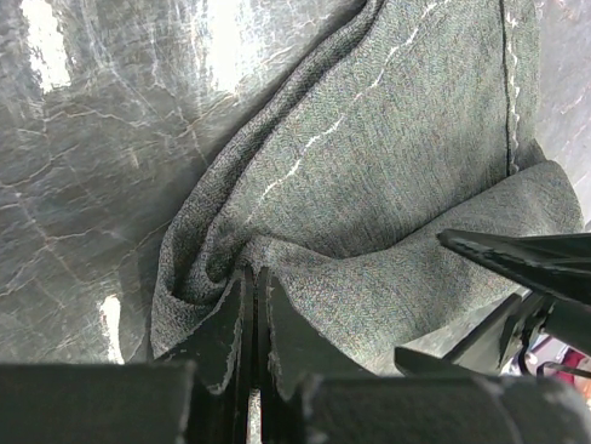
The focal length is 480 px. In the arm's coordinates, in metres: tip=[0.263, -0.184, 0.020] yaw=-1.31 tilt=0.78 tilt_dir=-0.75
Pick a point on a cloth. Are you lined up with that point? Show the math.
Cloth: at (396, 138)
Spot straight below the gripper: (239, 267)
Gap right in the picture ~ 0.084 m
Gap up in the picture ~ 0.024 m
Picture right, in the arm's axes = (cos(yaw), sin(yaw)) = (cos(-1.31), sin(-1.31)) = (0.258, -0.966)
Picture up, in the arm's axes = (-sin(yaw), cos(yaw)) = (0.966, 0.258)
Move = gap right * picture right + gap up * picture up = 0.084 * (0.258, -0.966) + 0.024 * (0.966, 0.258) = (0.045, -0.075) m
New position = tip + move = (0.263, -0.184) + (0.045, -0.075) = (0.308, -0.259) m
Distance to move = sqrt(0.045**2 + (-0.075)**2) = 0.087 m
Lined up (within 0.02 m)? 0.087 >= 0.02, so no
